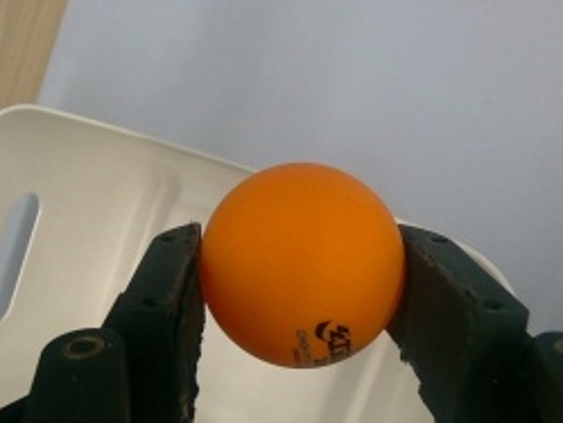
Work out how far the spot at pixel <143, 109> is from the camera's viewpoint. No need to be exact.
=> Approx. 38 cm
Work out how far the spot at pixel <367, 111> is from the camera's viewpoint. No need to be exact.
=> Approx. 34 cm
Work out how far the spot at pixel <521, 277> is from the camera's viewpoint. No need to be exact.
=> Approx. 31 cm
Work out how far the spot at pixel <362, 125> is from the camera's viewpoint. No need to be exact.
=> Approx. 34 cm
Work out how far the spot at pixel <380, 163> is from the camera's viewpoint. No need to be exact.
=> Approx. 33 cm
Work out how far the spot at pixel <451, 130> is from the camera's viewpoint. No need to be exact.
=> Approx. 33 cm
